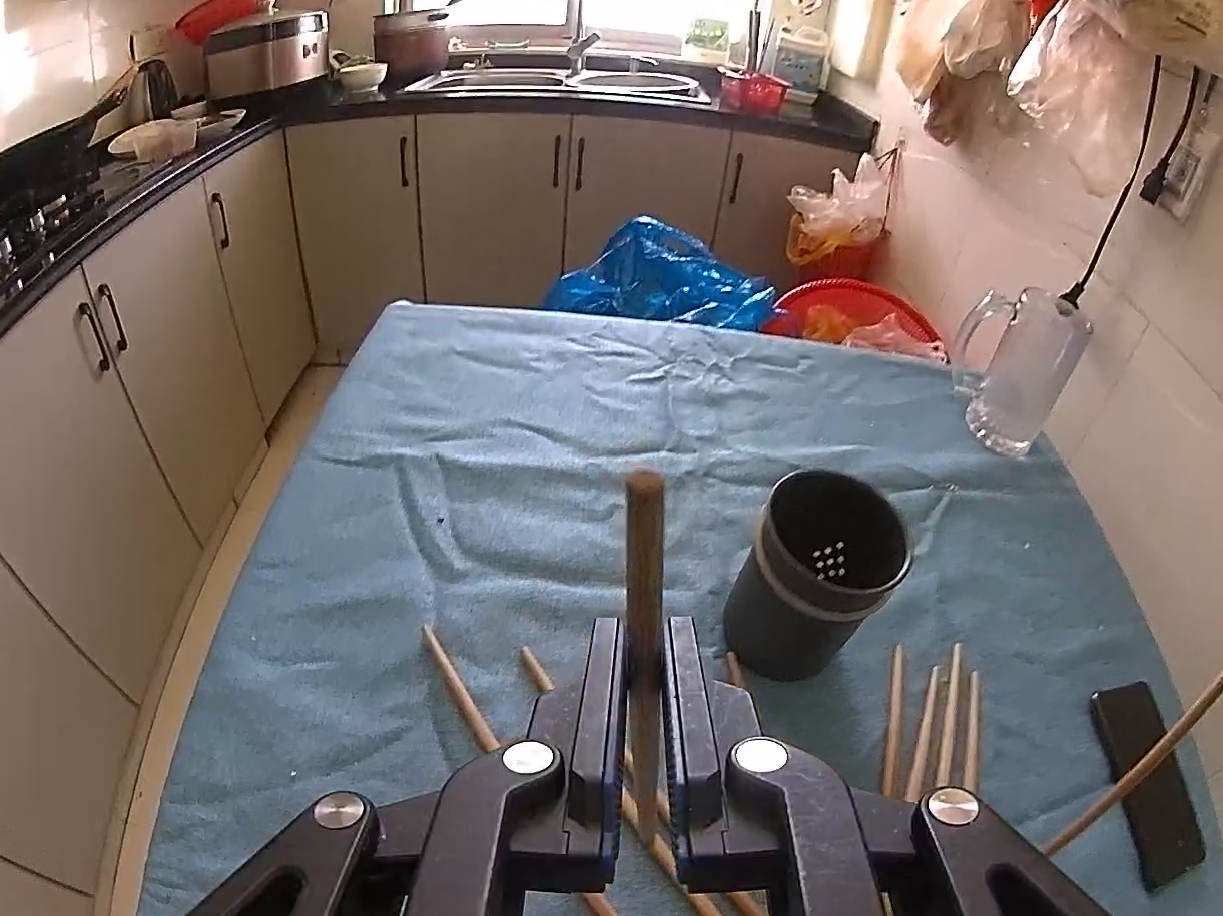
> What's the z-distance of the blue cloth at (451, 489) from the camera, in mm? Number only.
419
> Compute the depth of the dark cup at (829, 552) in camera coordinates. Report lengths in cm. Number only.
34.0
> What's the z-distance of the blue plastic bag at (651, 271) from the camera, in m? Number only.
0.927
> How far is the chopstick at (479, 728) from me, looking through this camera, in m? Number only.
0.296
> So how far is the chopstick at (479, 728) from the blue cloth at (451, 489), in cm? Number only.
18.1
